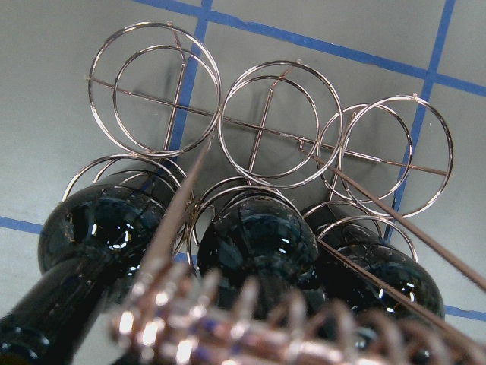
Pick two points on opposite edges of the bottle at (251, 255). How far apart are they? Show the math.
True span ≈ 6.6 cm
Edge pixels: (198, 263), (316, 246)
Span in the image = √((316 − 198)² + (263 − 246)²) = 119 px
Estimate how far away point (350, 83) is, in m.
0.355
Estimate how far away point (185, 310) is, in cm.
11.9
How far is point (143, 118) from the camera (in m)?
0.343
